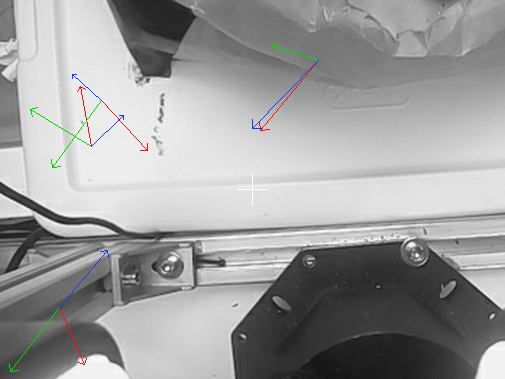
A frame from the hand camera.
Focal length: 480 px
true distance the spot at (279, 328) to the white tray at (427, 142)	15 cm
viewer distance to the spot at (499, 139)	28 cm
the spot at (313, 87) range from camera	29 cm
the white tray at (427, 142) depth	28 cm
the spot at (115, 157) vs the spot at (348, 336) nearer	the spot at (348, 336)
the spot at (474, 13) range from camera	14 cm
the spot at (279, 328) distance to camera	30 cm
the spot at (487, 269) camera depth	28 cm
